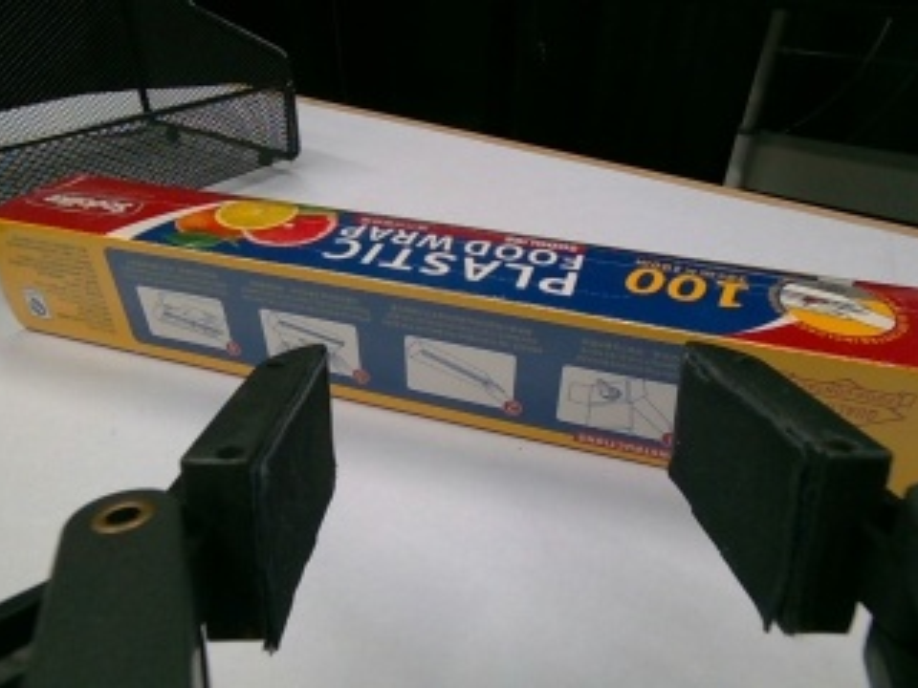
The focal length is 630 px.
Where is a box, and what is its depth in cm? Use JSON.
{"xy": [477, 308], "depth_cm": 19.3}
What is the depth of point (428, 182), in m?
0.428
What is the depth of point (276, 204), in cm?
24.3
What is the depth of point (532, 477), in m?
0.208
